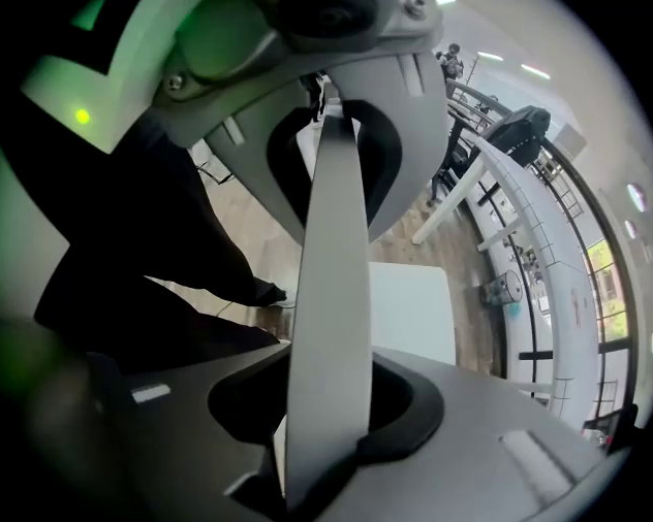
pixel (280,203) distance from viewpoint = 78 millimeters
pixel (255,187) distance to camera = 70 millimeters
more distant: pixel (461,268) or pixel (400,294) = pixel (461,268)
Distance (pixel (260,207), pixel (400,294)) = 1075 millimeters
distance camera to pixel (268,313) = 792 millimeters
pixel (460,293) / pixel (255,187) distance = 1276 millimeters
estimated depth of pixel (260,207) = 1079 millimeters
